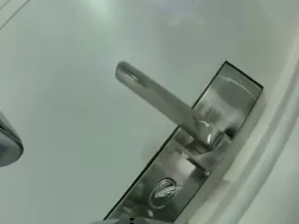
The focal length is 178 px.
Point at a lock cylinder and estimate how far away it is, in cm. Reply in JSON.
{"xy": [164, 190], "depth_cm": 20.7}
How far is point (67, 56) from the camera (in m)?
0.278
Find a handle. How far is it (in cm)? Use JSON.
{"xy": [159, 103], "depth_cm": 17.5}
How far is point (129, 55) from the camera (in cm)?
26.3
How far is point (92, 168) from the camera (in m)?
0.235
